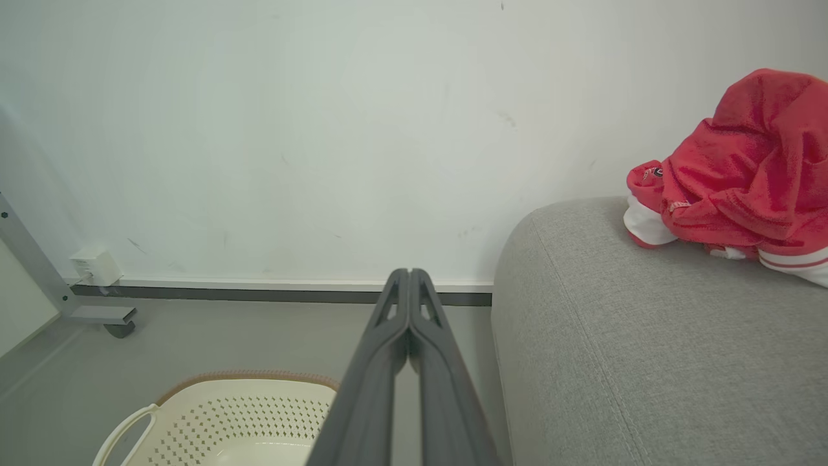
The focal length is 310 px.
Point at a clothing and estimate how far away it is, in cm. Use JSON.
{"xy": [744, 168], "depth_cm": 24.6}
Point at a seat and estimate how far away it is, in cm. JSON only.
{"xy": [647, 336], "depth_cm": 24.1}
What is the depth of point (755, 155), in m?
0.242
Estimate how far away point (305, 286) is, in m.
0.787
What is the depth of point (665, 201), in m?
0.279
